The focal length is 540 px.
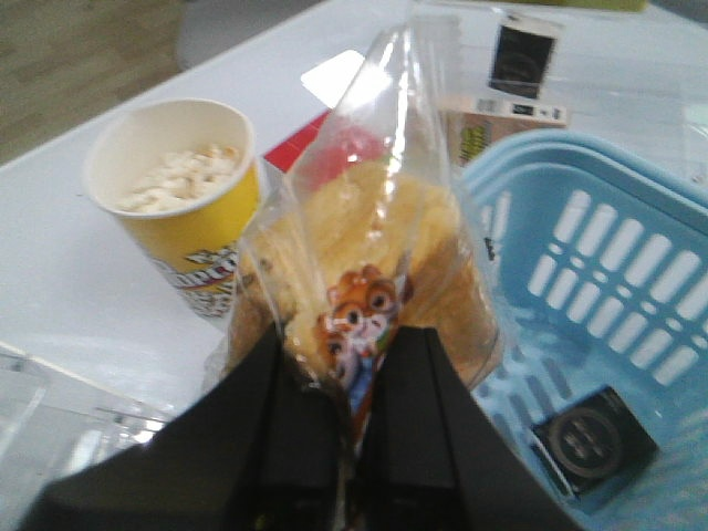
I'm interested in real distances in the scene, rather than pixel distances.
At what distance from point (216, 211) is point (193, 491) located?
0.322 m

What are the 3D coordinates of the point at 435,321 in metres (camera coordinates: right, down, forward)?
(0.018, 0.018, 0.124)

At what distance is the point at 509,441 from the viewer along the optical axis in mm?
415

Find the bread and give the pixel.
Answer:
[372,282]

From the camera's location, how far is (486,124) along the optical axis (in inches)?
21.01

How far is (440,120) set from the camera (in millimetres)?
138

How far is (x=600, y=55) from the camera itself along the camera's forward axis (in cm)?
68.8

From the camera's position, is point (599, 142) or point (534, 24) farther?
point (534, 24)

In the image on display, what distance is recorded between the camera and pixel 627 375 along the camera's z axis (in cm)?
43.3

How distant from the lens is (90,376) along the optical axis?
485 mm

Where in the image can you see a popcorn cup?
(177,198)

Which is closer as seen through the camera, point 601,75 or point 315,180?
point 315,180

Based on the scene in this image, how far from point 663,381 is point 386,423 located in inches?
15.94

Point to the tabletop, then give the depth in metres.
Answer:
(68,288), 0.543 metres

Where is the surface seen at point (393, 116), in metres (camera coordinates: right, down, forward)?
(0.009, -0.030, 0.132)

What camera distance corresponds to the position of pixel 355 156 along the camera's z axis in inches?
4.97

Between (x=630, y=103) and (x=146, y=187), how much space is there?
53.6cm

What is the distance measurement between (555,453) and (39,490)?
0.395m

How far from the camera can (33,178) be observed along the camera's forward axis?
0.637 m

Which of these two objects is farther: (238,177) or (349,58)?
(349,58)
